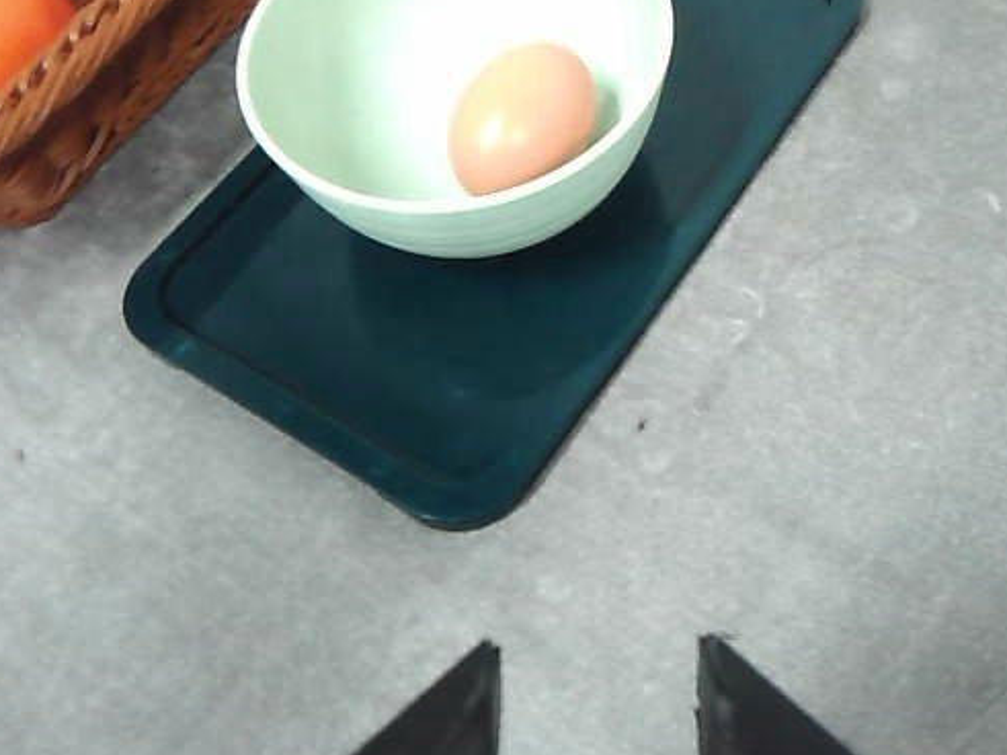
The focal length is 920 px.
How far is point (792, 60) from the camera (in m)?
0.345
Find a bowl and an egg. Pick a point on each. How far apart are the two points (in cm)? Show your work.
Bowl: at (361, 50), depth ≈ 31.6 cm
Egg: at (526, 115), depth ≈ 29.0 cm
Offset across the image ≈ 6.6 cm
Depth offset = 31.6 - 29.0 = 2.6 cm
Distance = √(offset across the image² + depth offset²) = √(6.6² + 2.6²) = 7.1 cm
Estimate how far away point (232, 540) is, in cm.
28.9
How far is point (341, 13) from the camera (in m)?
0.308
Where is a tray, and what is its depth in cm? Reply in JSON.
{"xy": [439, 376], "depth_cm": 30.4}
